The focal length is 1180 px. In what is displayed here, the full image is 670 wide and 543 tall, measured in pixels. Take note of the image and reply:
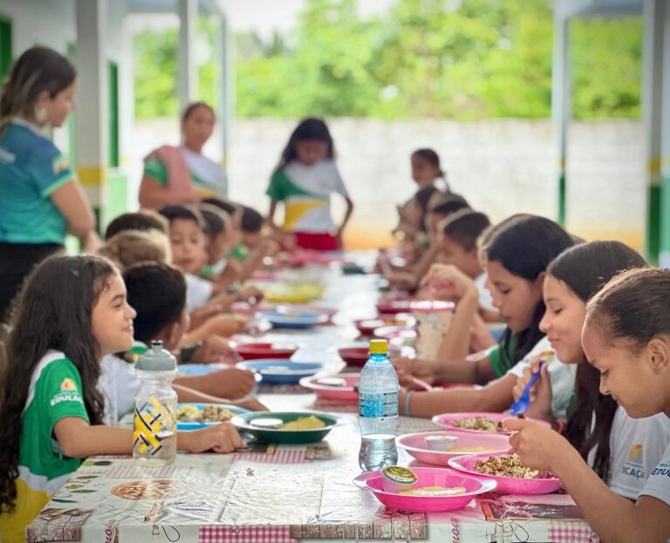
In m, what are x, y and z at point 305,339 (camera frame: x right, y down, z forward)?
(-0.10, 0.22, 3.83)

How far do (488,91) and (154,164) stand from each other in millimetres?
16142

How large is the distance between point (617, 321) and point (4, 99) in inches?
120

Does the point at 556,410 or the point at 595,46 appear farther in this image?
the point at 595,46

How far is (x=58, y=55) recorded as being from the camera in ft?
14.1

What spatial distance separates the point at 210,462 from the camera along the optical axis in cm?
211

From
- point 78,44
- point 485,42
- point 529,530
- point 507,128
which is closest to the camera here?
point 529,530

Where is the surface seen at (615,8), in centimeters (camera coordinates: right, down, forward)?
(322, -302, 1351)

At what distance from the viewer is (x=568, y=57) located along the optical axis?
46.0 feet

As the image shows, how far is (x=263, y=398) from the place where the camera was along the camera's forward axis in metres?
2.77

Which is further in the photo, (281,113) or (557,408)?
(281,113)

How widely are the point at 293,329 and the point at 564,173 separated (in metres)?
10.2

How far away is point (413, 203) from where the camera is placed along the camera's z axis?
288 inches

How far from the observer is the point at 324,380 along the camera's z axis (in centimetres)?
286

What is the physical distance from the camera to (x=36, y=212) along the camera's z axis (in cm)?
439

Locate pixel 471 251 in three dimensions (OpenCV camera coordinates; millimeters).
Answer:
(504, -74, 4344)

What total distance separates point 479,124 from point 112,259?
14.6 meters

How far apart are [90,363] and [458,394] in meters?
0.84

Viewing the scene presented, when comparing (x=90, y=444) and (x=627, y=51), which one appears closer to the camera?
(x=90, y=444)

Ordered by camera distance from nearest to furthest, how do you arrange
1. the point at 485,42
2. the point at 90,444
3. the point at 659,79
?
the point at 90,444 → the point at 659,79 → the point at 485,42

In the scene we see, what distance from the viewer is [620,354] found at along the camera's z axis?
6.07 ft

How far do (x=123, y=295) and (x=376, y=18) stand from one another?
771 inches

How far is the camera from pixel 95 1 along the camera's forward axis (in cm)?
813
